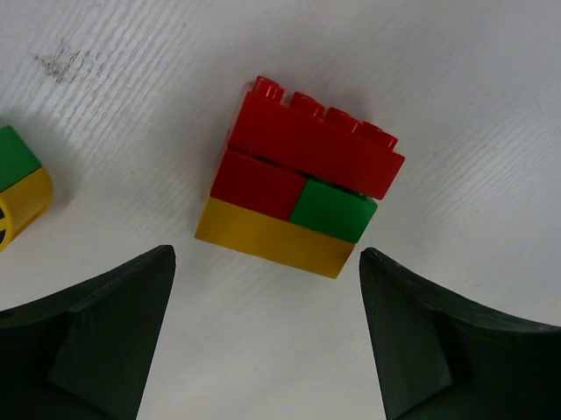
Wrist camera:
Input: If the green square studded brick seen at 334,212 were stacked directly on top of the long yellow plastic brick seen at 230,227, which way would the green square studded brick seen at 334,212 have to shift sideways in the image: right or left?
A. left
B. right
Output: A. left
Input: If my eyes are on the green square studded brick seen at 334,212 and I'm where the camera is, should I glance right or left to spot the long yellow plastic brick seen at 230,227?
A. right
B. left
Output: B. left
